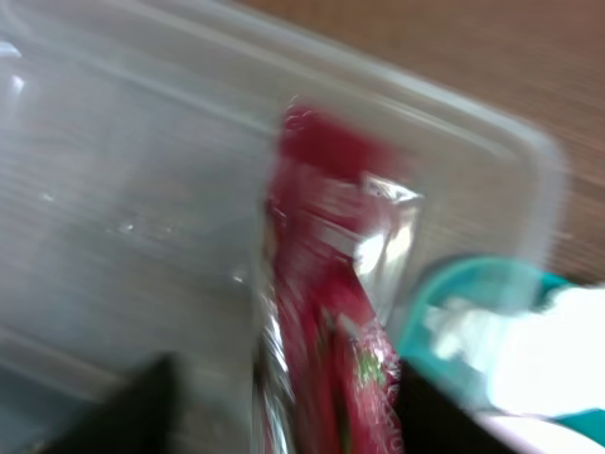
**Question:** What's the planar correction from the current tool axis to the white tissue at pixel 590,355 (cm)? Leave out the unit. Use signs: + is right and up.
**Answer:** 15.8, -8.0

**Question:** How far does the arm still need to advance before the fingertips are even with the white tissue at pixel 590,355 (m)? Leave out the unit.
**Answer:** 0.090

